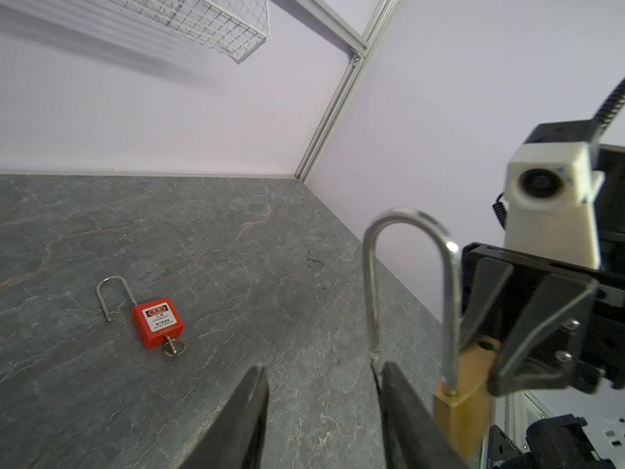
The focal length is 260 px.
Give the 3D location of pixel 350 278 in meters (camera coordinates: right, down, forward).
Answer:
(0.086, 0.091, 0.594)

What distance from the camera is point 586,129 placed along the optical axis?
5.40 inches

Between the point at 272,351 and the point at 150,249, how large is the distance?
22.8 cm

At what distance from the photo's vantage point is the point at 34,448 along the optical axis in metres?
0.216

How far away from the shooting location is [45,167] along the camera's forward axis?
41.0 cm

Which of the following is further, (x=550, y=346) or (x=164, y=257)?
(x=164, y=257)

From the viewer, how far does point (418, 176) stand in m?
0.700

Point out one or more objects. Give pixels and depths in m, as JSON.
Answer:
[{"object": "red padlock", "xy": [158, 323], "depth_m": 0.307}, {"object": "brass padlock", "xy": [463, 401], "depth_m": 0.119}]

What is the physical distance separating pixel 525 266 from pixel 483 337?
0.057 m

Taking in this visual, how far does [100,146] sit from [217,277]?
0.972 ft

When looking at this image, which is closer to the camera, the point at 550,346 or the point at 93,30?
the point at 550,346

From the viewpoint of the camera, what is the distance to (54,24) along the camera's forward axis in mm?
343

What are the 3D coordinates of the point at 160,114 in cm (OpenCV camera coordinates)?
(-28.1, -20.8, 49.2)

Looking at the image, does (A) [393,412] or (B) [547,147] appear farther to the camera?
(B) [547,147]

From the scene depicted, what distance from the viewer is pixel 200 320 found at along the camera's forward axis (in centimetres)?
35.5

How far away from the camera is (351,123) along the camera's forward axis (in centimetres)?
78.4

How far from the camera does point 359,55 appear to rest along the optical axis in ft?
2.317

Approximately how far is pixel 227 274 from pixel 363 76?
63.7cm
